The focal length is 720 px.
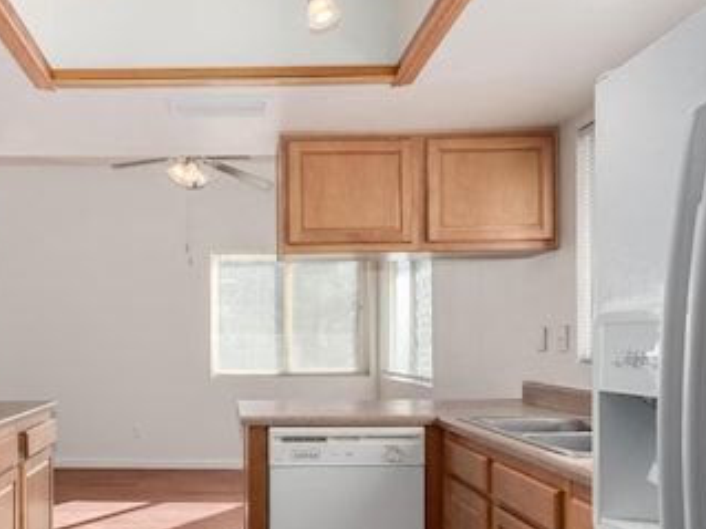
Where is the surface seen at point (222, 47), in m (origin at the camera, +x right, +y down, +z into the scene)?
(-0.53, -0.85, 2.89)

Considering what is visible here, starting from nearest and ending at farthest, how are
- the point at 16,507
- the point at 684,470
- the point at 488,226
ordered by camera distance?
1. the point at 684,470
2. the point at 16,507
3. the point at 488,226

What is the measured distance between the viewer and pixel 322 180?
3484 mm

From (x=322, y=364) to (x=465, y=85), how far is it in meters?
4.30

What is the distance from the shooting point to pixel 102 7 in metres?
2.83

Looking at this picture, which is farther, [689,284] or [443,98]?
[443,98]

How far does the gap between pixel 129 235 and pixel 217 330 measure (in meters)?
1.21

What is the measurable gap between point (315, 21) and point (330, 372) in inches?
193

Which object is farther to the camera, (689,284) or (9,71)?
(9,71)

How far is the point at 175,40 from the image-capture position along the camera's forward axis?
2867mm

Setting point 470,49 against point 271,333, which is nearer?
point 470,49

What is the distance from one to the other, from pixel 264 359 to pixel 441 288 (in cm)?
254

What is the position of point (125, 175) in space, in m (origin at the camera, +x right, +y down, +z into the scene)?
(-2.10, -0.81, 6.47)

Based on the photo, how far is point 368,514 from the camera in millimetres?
2848

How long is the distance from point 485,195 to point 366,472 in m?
1.44

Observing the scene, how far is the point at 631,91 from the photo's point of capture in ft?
4.12

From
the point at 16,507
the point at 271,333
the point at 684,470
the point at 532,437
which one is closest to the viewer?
the point at 684,470

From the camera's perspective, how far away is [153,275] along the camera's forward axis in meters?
6.47

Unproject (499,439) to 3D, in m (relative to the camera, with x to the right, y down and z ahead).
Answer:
(0.45, 0.56, 2.32)

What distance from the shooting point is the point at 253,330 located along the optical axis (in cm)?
676

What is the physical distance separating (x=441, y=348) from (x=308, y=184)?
1.76 m

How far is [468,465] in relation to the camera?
8.61ft

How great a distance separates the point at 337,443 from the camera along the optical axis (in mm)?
2864
